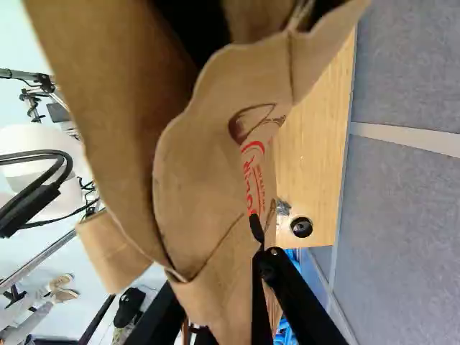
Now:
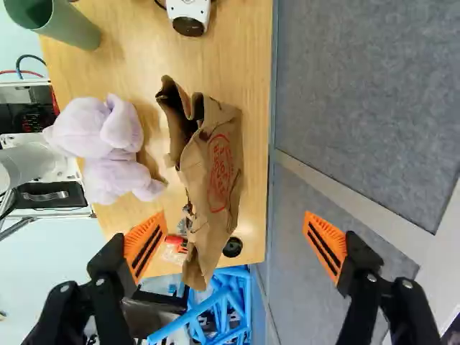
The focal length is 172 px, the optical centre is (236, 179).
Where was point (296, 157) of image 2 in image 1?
[392, 122]
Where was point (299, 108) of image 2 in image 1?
[398, 69]
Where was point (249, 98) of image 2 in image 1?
[331, 69]
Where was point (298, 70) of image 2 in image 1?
[396, 31]
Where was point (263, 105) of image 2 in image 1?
[345, 75]
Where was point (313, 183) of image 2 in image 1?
[423, 145]
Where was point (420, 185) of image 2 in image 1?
out of view
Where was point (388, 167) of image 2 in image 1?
out of view
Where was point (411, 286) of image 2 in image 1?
on the gripper
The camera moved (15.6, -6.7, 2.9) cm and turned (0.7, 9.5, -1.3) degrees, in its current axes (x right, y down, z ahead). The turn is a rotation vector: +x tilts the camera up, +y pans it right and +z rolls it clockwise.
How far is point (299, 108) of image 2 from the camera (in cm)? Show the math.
In image 1: (398, 69)
Lens distortion: too large to triangulate
Depth: about 40.4 cm
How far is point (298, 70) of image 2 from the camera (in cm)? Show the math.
In image 1: (396, 31)
Lens distortion: too large to triangulate
Depth: about 39.2 cm
